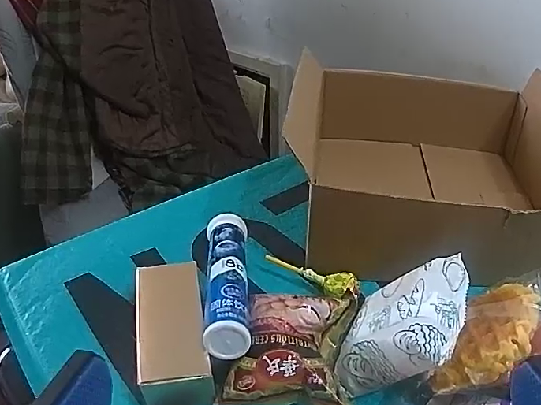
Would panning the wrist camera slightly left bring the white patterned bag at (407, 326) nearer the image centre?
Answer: no
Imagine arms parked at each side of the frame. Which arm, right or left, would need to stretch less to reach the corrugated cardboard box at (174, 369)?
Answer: left
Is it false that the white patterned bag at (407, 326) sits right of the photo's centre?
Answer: no
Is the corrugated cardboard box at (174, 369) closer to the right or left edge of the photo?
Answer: left
